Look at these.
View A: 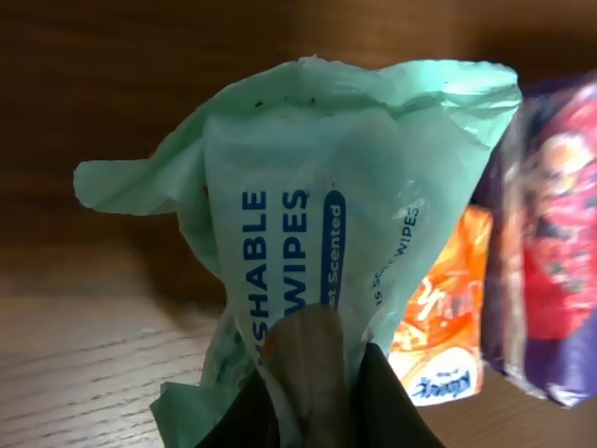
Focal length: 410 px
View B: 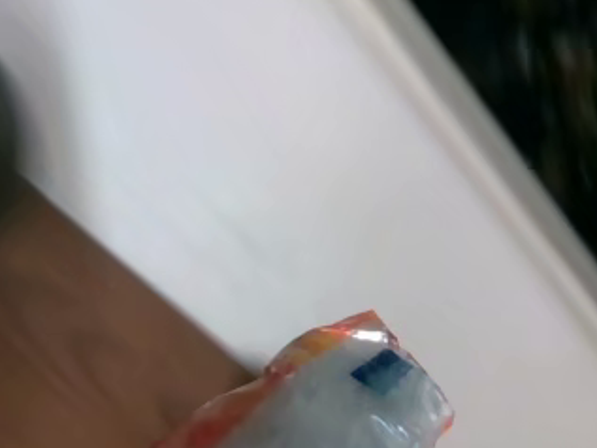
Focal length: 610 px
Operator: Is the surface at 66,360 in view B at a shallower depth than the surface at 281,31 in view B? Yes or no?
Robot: no
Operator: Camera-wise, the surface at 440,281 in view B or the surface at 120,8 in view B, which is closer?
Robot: the surface at 120,8 in view B
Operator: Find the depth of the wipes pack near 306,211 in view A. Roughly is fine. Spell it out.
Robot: six centimetres
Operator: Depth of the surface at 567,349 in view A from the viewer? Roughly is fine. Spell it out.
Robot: fourteen centimetres
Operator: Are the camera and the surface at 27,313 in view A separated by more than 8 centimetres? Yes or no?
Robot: yes
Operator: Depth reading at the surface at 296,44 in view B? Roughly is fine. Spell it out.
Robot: forty-three centimetres
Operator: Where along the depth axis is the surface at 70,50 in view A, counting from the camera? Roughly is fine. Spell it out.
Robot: twelve centimetres
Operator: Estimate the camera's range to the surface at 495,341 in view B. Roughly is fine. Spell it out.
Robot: fifty-six centimetres
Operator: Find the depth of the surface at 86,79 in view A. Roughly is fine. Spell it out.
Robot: twelve centimetres
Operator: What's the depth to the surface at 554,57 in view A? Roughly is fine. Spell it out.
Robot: nineteen centimetres
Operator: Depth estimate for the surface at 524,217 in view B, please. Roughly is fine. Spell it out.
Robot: forty-eight centimetres
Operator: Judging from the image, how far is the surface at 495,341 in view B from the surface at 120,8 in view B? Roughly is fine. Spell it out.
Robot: forty-two centimetres
